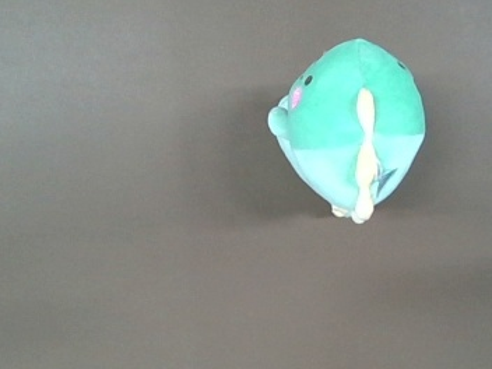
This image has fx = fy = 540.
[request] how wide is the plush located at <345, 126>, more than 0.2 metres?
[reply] nope
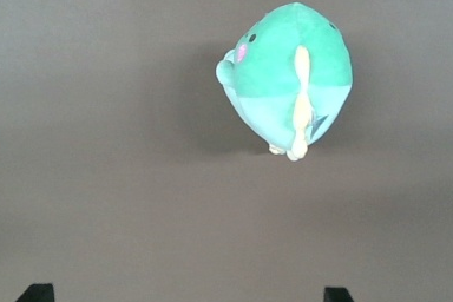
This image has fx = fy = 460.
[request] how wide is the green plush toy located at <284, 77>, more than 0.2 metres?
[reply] nope
